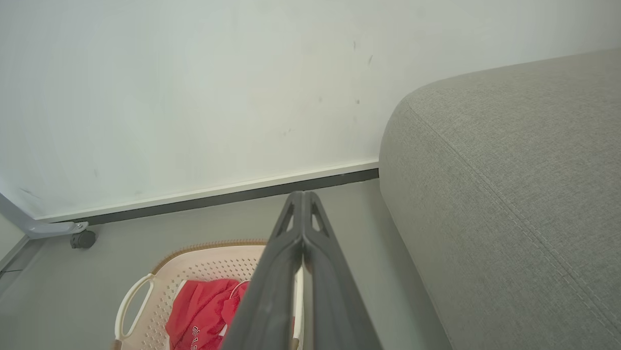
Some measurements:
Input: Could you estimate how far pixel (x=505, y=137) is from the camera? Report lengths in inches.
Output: Approx. 11 in.
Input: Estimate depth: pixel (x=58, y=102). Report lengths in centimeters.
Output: Approx. 61 cm.
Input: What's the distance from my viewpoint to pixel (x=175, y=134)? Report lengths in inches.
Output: Approx. 26 in.
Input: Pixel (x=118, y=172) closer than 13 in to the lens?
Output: No.
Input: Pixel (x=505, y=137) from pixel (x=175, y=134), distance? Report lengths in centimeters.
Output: Approx. 70 cm.
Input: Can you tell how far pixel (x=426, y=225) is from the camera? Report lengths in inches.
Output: Approx. 14 in.
